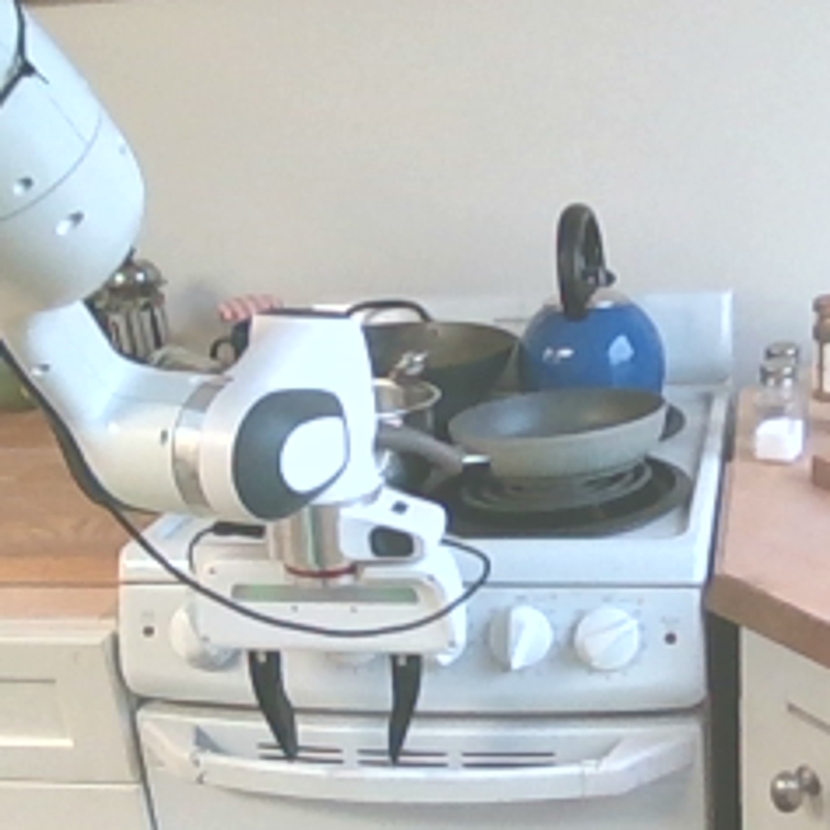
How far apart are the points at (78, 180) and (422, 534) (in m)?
0.37
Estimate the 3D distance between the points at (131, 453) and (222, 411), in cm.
7.3
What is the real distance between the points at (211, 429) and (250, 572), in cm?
17.9
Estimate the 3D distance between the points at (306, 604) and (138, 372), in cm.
21.1
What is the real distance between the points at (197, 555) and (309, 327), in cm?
21.4
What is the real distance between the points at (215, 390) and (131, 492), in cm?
9.3
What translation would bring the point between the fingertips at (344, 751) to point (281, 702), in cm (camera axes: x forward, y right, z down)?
-2.0, -4.6, -4.1
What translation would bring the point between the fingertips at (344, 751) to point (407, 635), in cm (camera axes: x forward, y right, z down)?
-6.1, 5.5, -9.5
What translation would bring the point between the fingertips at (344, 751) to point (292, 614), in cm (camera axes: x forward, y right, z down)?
-5.4, -3.2, -11.0
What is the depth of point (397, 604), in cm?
100.2
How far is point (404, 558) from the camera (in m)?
0.98
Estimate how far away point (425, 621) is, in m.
1.00
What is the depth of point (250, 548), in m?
1.01
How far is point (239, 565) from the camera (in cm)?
100.7
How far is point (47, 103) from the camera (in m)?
0.65
